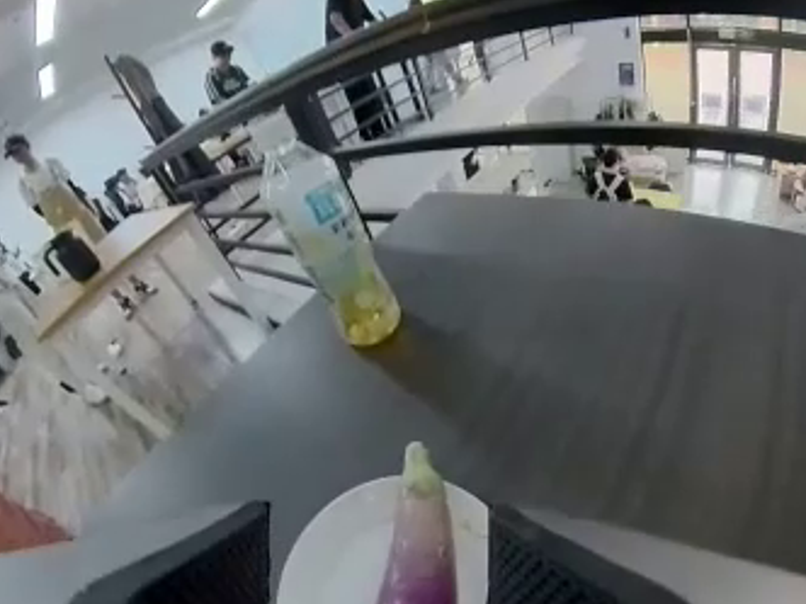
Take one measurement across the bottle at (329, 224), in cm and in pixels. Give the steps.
Real span: about 6.2 cm
Edges: (287, 244), (358, 212)
Span in pixels = sqrt((358 - 287)^2 + (244 - 212)^2) = 78 px
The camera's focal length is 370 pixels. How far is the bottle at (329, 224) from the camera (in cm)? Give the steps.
Distance from the camera = focal length * real span / span in pixels = 370 * 6.2 / 78 = 29.4 cm
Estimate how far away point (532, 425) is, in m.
0.238
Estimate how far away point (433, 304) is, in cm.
36.4
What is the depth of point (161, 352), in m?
2.334
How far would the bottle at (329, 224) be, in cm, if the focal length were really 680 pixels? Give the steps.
Distance from the camera = focal length * real span / span in pixels = 680 * 6.2 / 78 = 54.1 cm
